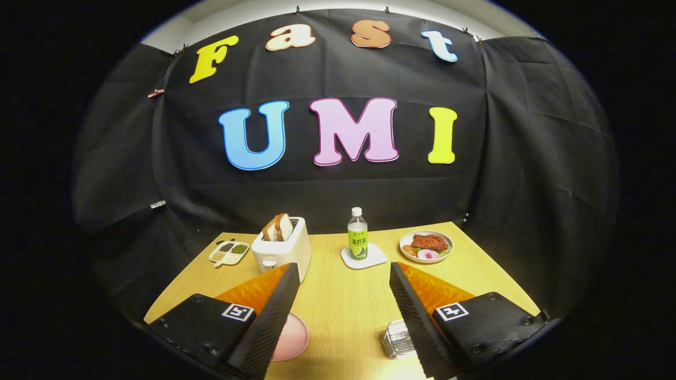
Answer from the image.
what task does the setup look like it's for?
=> probably a tabletop food or breakfast handling task
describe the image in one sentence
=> A fisheye view past two black-and-orange gripper fingers shows a light wood table with a white toaster, a bottle and some dishes, in front of a black curtain with colorful letters on it.
How far into the scene is the white square coaster at (373, 258), counting from the camera? Answer in mm.
=> 594 mm, roughly.
What depth would a depth sensor at the camera report for the light wooden counter at (343, 300)? Answer in mm.
=> 428 mm, roughly.
So how far is the white square coaster at (373, 258) from the light wooden counter at (343, 300)? Answer in mm.
=> My estimate is 210 mm.
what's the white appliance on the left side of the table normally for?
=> toasting bread
